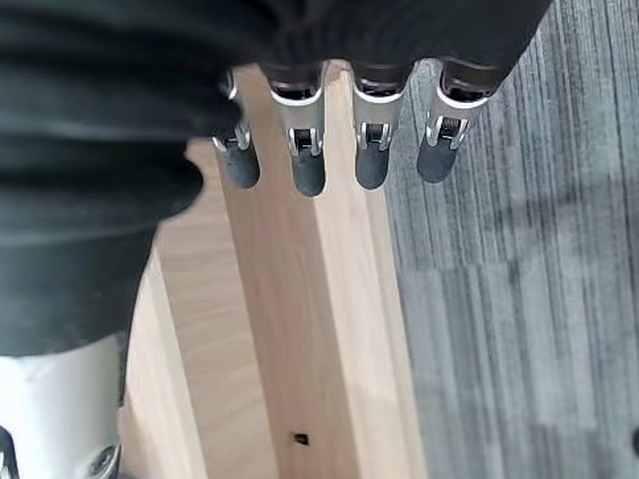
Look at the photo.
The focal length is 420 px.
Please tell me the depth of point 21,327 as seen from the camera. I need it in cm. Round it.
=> Roughly 5 cm from the viewpoint.
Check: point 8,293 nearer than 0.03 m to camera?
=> no
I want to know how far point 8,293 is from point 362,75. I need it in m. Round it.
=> About 0.10 m, straight-line.
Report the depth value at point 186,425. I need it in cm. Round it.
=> 40 cm, roughly.
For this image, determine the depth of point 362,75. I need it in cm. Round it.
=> About 12 cm from the camera.
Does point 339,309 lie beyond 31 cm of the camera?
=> yes
